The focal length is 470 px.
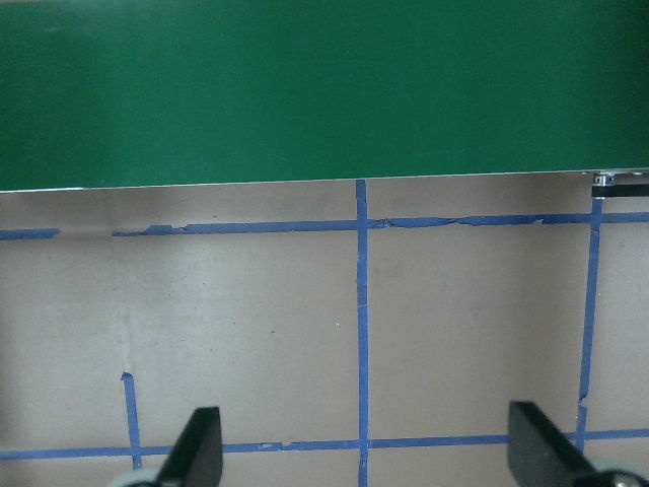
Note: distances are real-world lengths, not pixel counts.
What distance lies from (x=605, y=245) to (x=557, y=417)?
194mm

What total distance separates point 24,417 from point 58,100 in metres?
0.34

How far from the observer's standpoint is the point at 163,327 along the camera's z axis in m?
0.49

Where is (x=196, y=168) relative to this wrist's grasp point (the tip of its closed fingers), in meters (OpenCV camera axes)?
(-0.119, -0.119, 0.227)

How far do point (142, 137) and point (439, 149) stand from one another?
0.24 metres

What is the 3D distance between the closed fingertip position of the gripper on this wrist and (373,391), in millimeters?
359

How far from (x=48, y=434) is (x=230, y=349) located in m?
0.22

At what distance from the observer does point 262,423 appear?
0.51 m

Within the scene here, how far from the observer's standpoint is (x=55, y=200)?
1.519 feet

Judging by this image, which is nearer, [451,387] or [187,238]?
[187,238]

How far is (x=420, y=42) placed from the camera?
14.86 inches

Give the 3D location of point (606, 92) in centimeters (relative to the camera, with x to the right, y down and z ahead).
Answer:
(23.1, -12.4, 38.6)

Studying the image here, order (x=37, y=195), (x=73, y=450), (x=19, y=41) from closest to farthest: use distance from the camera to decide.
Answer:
(x=19, y=41), (x=37, y=195), (x=73, y=450)

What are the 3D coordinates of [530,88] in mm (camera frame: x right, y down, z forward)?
(167, -126, 384)

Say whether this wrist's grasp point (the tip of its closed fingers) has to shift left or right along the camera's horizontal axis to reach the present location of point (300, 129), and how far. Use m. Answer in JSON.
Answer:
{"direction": "left", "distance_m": 0.033}

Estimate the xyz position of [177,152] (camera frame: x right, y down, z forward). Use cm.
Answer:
(-12.1, -7.4, 38.6)

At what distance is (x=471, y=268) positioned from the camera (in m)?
0.48

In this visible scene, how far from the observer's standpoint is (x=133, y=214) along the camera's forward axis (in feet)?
1.53

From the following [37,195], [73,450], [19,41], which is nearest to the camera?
[19,41]

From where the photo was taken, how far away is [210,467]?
0.13 meters

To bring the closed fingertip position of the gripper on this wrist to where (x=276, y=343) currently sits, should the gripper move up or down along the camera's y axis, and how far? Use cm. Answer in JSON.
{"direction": "down", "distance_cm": 4.7}

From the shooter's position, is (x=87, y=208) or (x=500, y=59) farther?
(x=87, y=208)

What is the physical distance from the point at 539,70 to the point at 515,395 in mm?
329

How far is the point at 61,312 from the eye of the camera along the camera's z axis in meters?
0.48

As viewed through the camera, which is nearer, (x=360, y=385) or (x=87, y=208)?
(x=87, y=208)

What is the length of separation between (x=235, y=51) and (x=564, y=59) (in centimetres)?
26.6

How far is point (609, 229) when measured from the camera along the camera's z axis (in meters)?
0.48
